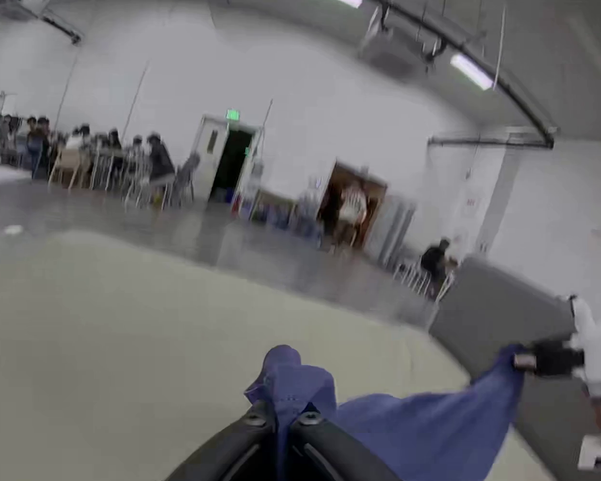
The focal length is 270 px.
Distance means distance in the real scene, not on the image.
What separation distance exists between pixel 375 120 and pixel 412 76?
336.5 centimetres

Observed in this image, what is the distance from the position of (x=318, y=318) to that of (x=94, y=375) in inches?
35.05

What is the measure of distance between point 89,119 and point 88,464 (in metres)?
8.35

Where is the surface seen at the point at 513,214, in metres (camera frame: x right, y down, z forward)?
(6.120, -0.983, 6.417)

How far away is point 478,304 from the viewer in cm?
115.2

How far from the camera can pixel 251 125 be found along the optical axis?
6.35 metres

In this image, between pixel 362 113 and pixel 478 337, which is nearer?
pixel 478 337

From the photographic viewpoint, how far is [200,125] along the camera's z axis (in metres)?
6.14

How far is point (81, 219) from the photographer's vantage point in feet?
8.53

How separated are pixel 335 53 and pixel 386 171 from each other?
11.277ft

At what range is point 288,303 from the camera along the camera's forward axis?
117.3 cm

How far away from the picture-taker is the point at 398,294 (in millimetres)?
4789

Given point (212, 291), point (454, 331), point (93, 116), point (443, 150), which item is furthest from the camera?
point (443, 150)

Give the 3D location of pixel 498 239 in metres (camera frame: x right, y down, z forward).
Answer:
(5.792, -0.232, 6.725)

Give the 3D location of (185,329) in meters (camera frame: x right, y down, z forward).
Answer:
(-0.333, 0.253, 0.712)

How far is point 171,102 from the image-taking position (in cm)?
588.2

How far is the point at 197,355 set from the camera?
622 millimetres

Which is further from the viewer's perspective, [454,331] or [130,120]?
[130,120]

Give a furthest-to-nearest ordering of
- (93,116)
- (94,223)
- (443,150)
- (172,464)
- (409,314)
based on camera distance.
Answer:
1. (443,150)
2. (93,116)
3. (409,314)
4. (94,223)
5. (172,464)

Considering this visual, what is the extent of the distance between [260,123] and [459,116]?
5803 millimetres

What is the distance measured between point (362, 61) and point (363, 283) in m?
3.63

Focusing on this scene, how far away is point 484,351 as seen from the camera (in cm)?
100.2

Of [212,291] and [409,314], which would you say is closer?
[212,291]
